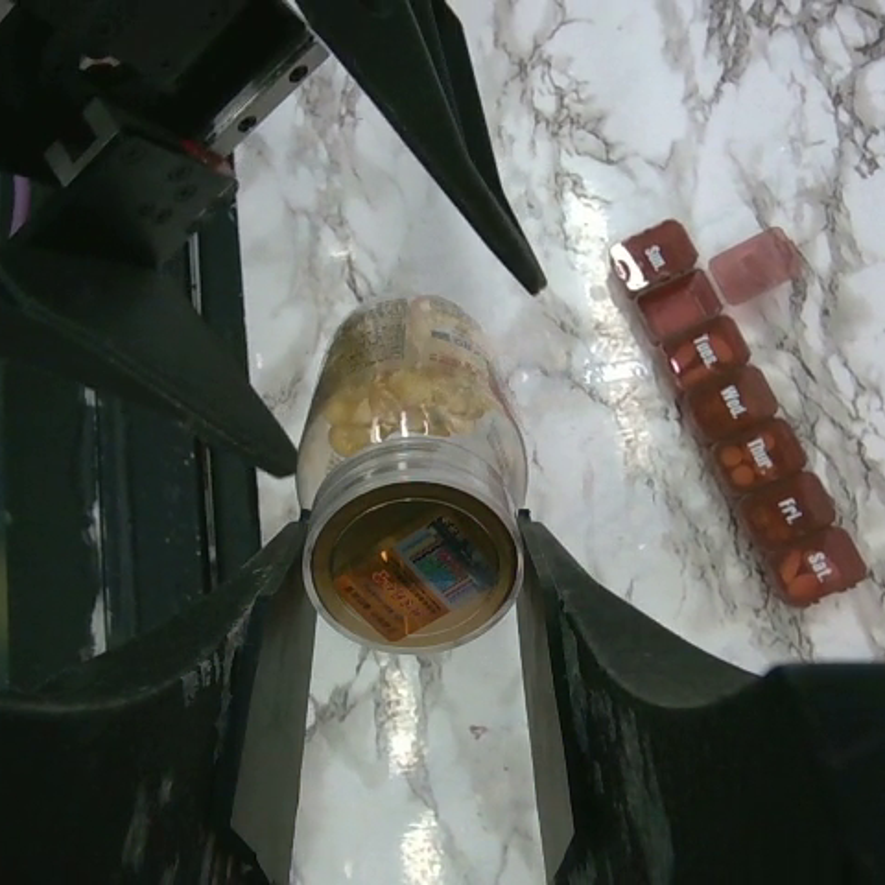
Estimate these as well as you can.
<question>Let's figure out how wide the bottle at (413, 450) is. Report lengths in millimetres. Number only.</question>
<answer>47</answer>
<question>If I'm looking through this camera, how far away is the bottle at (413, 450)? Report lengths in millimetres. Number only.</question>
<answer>128</answer>
